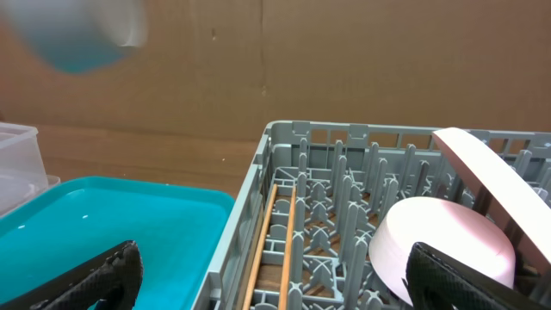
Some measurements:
To line the gripper up with the grey dish rack @ (303,151), it needs to move 0.050 metres to the right.
Looking down the gripper's axis, the fingertips are behind the grey dish rack @ (303,151) by 0.367 metres.
